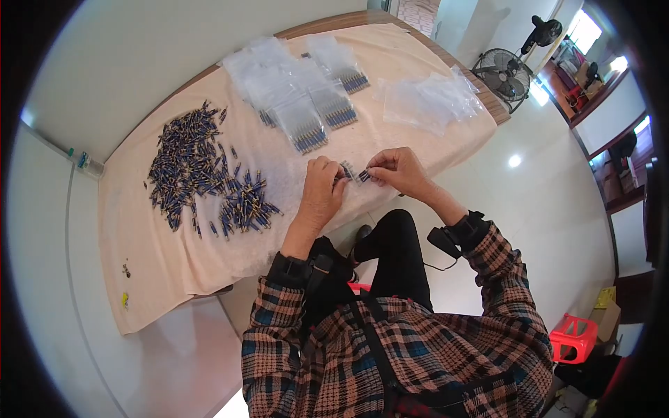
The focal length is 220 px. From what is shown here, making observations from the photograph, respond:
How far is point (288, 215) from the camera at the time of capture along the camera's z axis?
1.277ft

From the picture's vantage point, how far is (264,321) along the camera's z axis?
0.980ft

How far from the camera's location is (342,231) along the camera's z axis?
113.5 centimetres

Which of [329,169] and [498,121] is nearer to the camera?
[329,169]

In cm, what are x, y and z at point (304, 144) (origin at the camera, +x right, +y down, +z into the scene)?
(-6.0, -13.8, 41.4)

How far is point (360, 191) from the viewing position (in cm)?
38.9

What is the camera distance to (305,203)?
0.35 metres

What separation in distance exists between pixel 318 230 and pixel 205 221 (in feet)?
0.82

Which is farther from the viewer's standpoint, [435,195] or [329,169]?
[329,169]

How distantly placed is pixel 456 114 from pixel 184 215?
66.8 centimetres

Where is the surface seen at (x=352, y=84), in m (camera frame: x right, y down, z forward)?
(0.043, -0.306, 0.444)

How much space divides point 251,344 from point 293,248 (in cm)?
17.5

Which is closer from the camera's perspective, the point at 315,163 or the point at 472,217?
the point at 472,217

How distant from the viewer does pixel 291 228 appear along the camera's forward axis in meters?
0.35

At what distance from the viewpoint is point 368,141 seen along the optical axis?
41.6 centimetres

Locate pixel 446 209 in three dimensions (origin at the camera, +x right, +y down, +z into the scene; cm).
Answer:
(17.8, -0.5, 30.8)

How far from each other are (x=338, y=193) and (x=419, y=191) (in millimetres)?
136

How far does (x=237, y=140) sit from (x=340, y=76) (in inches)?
11.37

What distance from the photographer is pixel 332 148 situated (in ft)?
1.36

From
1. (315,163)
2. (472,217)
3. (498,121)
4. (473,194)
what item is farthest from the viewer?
(473,194)

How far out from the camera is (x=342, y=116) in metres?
0.43

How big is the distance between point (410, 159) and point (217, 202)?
0.38 meters

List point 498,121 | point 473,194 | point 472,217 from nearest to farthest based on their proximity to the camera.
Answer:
point 472,217
point 498,121
point 473,194
